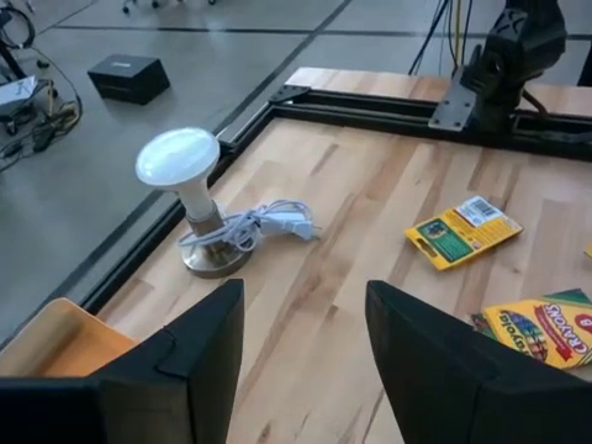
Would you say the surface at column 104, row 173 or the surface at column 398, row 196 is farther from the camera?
The surface at column 104, row 173.
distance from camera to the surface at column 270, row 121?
About 74.6 cm.
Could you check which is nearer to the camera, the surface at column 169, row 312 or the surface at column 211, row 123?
The surface at column 169, row 312.
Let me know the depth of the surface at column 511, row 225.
About 48.3 cm.
